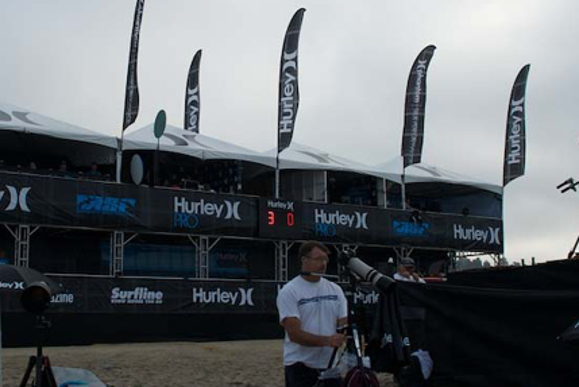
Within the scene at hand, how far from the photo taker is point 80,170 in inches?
1038

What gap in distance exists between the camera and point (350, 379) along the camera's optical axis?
5241 millimetres

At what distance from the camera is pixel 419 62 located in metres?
28.0

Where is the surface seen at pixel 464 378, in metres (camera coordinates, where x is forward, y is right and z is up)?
(10.68, 2.34, -2.48)

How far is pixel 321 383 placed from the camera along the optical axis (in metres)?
5.49

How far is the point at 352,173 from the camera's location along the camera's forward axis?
30272mm

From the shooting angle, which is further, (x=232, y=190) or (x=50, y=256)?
(x=232, y=190)

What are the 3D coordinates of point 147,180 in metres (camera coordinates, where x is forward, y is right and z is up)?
(27.14, -4.98, 0.47)

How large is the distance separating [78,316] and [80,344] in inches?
29.3

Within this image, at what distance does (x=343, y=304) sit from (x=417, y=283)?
6.18 metres

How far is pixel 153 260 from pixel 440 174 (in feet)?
44.5

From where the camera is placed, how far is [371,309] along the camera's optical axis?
646cm

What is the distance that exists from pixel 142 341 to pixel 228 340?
267 cm

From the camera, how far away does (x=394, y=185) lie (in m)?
33.3

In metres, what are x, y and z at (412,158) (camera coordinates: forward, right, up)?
(28.13, 4.35, 1.25)

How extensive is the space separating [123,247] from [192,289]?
255 cm

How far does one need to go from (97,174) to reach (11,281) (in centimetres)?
1531

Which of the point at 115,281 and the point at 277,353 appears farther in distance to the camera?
the point at 115,281

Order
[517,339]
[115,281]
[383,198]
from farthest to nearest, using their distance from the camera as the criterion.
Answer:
1. [383,198]
2. [115,281]
3. [517,339]

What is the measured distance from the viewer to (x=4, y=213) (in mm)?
20684

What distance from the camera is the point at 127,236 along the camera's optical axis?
24922mm

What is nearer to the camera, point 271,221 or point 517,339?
point 517,339

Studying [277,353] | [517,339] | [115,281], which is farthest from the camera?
[115,281]
